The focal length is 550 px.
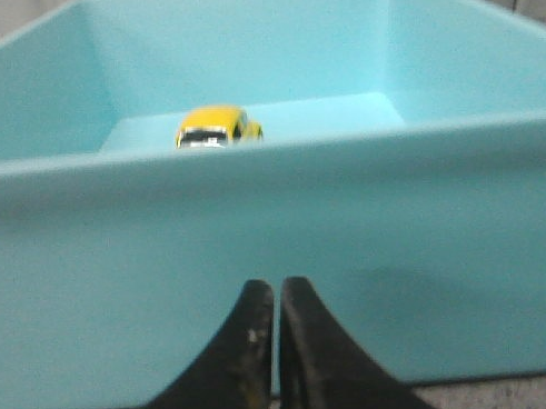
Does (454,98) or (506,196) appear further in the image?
(454,98)

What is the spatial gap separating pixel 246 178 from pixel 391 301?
0.060 metres

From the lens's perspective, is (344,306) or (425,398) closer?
(344,306)

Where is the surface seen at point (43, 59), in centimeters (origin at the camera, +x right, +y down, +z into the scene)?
(-13.4, -8.5, 32.0)

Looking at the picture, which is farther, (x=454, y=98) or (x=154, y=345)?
(x=454, y=98)

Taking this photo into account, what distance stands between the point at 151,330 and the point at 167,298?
1.4 cm

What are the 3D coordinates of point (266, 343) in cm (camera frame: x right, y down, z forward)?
(-0.1, 2.1, 8.5)

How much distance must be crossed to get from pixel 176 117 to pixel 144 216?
1.019ft

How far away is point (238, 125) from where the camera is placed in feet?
1.063

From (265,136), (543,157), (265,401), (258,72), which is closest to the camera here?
(265,401)

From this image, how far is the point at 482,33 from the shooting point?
0.247 metres

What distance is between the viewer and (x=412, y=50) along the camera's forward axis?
1.170 ft

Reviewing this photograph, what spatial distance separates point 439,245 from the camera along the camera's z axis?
15.0cm

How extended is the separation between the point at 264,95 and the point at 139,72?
9.9cm

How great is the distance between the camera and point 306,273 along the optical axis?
154 mm

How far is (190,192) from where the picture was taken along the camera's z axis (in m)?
0.137

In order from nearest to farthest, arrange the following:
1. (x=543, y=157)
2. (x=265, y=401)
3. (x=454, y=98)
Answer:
(x=265, y=401) < (x=543, y=157) < (x=454, y=98)

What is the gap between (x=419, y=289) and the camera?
159mm

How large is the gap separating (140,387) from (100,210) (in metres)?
0.070

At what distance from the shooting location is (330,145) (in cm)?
13.0

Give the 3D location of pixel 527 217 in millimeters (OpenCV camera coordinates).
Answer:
(67, 3, 146)

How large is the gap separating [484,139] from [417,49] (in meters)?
0.230

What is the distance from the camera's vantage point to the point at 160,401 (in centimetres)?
6.6
